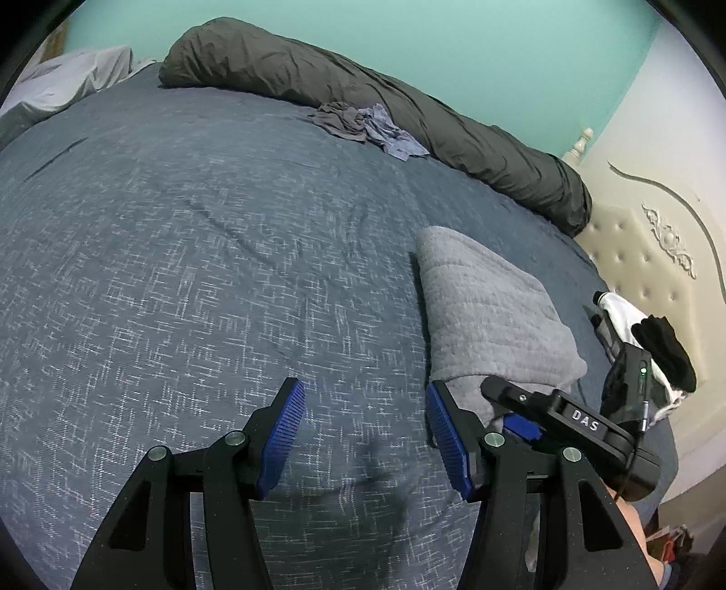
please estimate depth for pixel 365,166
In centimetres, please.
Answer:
Pixel 365,166 sits about 50.5 cm away.
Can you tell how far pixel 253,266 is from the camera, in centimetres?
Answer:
Around 23.4 cm.
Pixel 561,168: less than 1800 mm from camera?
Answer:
yes
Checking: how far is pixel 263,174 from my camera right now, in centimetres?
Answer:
Depth: 33.7 cm.
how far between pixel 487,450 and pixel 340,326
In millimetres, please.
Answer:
Around 181 mm, point to point.
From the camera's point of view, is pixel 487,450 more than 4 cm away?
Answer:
yes
